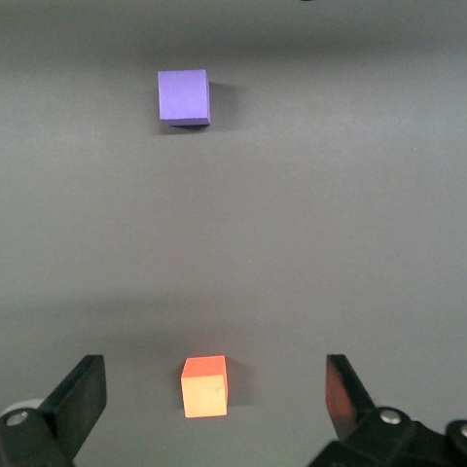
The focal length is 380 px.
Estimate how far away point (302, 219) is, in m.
0.56
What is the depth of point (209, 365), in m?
0.56
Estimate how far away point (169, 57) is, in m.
0.53
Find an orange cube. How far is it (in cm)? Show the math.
Pixel: (203, 386)
Opposite edges: (202, 356), (206, 416)
Apparent size = sqrt((206 - 202)**2 + (416 - 356)**2) = 60 px
True size ~ 8.5 cm
Distance from the camera = focal length * true size / apparent size = 380 * 8.5 / 60 = 53.8 cm
